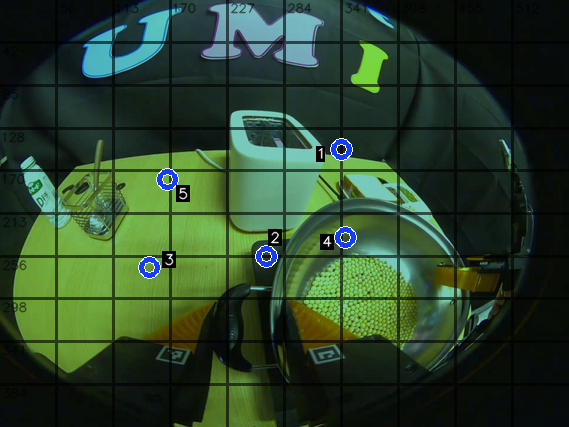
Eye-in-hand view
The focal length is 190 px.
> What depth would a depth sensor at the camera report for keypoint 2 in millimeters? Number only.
216
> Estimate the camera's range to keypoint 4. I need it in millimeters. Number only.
227
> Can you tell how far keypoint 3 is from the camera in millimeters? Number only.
223
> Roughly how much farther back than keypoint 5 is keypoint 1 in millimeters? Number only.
369
